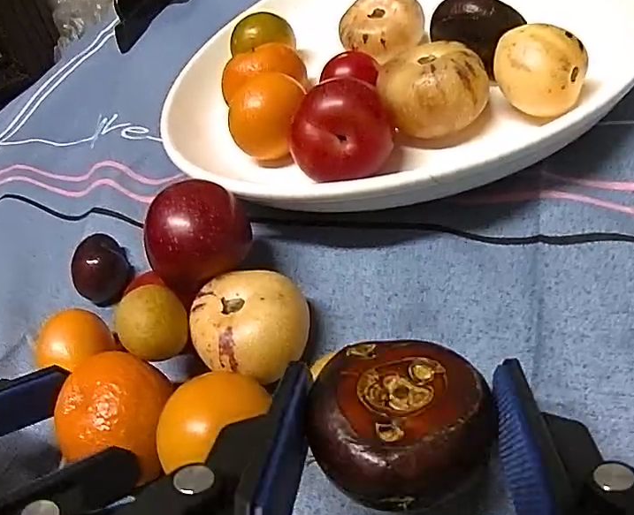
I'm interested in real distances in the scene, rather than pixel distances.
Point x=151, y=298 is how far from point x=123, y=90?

11.2 inches

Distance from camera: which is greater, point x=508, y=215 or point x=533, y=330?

point x=508, y=215

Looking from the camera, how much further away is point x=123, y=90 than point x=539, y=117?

8.1 inches

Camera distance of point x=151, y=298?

7.0 inches

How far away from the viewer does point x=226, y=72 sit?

10.5 inches

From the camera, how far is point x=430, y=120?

7.9 inches

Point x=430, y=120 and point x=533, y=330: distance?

3.6 inches

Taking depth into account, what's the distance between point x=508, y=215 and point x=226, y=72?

6.4 inches

